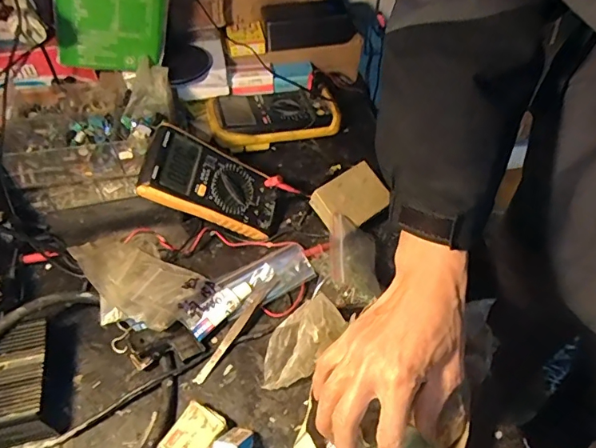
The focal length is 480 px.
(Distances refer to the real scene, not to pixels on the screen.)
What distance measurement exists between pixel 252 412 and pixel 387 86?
0.333 m

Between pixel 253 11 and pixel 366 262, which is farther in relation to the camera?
pixel 253 11

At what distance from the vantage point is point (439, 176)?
37.3 cm

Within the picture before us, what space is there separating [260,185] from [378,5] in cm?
46.4

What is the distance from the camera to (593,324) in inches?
19.12

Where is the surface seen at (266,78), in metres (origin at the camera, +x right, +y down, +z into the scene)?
(-0.048, -0.221, 0.724)

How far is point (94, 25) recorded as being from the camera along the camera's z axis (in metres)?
0.571

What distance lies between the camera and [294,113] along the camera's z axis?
703mm

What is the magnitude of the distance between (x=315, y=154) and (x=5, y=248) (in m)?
0.415

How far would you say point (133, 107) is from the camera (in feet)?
1.992

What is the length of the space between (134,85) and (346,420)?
481 mm

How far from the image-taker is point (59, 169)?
22.96 inches

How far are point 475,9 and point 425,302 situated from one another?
0.731 feet

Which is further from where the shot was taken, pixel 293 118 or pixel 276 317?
pixel 293 118

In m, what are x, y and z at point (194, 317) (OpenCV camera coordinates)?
(-0.111, 0.100, 0.512)

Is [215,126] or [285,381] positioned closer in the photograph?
[285,381]

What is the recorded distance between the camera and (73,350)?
0.523 meters

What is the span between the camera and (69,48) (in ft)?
1.946

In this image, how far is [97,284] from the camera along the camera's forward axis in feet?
1.613

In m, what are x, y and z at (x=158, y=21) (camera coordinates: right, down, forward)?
(-0.176, -0.255, 0.601)

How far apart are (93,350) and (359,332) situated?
0.303 meters

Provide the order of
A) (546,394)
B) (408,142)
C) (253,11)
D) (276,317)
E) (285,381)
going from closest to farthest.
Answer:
(408,142), (285,381), (276,317), (253,11), (546,394)

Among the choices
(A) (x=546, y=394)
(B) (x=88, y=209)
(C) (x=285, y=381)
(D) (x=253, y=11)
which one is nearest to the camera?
(C) (x=285, y=381)
